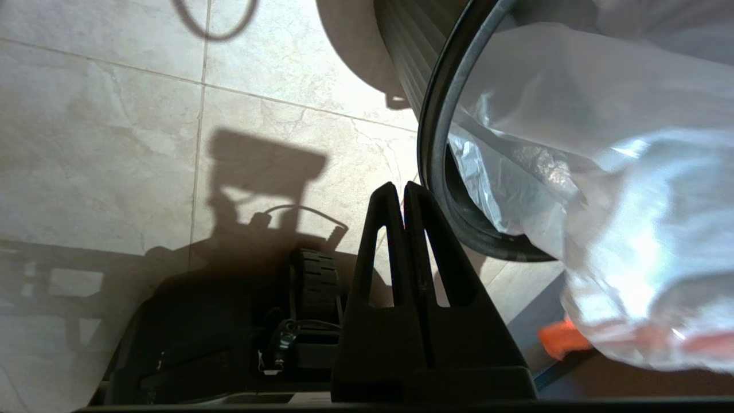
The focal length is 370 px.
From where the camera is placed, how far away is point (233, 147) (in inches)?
18.47

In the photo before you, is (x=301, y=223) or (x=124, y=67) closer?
(x=124, y=67)

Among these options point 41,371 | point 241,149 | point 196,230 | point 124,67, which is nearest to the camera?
point 124,67

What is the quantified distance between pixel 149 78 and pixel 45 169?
7.26 inches

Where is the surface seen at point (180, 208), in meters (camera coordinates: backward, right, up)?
(-0.519, -0.259, 0.004)

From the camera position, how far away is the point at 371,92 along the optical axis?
454 mm

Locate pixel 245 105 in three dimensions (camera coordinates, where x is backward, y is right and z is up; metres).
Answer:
(-0.435, -0.141, 0.123)

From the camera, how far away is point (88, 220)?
1.651 ft

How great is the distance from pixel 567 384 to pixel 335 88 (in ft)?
3.920

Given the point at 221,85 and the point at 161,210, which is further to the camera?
the point at 161,210

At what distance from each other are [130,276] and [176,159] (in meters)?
0.249

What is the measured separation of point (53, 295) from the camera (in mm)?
585

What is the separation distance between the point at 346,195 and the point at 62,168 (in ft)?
1.162

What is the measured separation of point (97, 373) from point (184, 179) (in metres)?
0.550

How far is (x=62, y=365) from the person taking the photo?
0.714 meters

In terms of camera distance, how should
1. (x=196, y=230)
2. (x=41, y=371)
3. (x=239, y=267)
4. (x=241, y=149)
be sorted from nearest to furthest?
(x=241, y=149) → (x=196, y=230) → (x=239, y=267) → (x=41, y=371)

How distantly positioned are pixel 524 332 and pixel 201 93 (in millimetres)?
960

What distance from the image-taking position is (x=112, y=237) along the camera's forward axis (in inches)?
20.88

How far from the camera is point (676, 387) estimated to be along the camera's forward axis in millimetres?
863

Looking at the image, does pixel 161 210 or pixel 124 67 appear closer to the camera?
pixel 124 67

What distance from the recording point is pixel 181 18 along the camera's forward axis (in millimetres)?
364

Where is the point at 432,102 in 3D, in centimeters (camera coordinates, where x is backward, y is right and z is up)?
(-18.4, 3.2, 5.3)

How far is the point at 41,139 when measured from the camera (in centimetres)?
41.9
